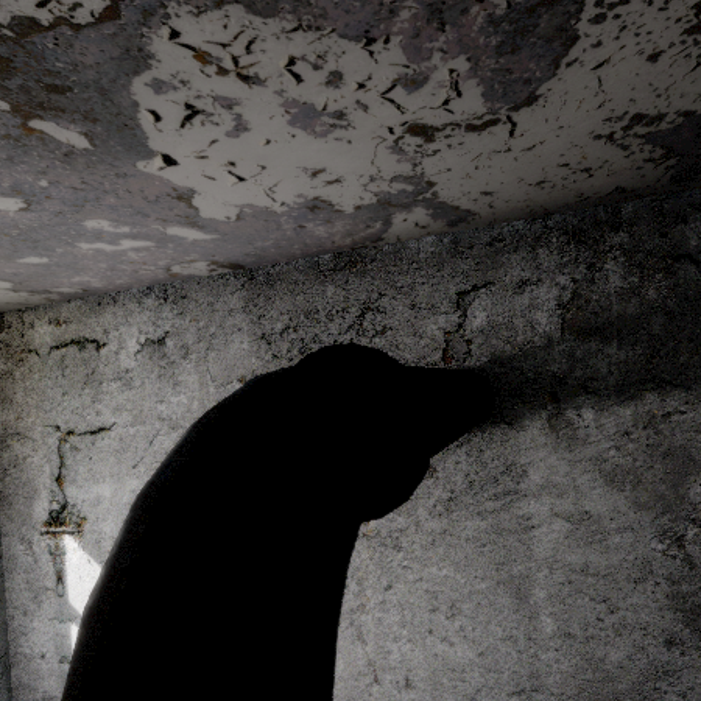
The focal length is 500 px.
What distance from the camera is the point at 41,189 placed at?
12.3 feet

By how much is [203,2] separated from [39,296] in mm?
5851

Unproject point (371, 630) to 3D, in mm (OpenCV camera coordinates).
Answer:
(250, 3066, 5319)

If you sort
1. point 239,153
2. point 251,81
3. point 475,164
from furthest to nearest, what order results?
point 475,164 > point 239,153 > point 251,81

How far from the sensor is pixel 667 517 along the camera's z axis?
426 centimetres

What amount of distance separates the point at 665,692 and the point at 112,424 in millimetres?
6865

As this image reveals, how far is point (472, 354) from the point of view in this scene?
199 inches

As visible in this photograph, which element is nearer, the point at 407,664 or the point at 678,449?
the point at 678,449

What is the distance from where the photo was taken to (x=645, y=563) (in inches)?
170

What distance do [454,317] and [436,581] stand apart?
279 cm

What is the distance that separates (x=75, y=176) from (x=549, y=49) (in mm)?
3010

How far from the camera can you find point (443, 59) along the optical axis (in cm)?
247

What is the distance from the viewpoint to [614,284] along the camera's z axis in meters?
4.55

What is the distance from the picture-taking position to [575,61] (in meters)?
2.50

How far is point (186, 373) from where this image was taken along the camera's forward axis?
6.40m

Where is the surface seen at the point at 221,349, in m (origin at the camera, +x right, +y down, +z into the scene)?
(-1.50, 0.01, 6.22)

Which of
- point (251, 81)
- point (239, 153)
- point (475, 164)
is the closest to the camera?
point (251, 81)

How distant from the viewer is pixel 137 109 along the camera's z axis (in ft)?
9.29

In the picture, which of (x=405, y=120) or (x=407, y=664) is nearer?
(x=405, y=120)

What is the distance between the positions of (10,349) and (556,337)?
23.8 ft

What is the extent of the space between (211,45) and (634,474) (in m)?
4.62

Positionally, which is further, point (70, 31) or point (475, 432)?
point (475, 432)

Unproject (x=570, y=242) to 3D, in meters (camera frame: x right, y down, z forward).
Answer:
(2.18, -1.06, 4.73)
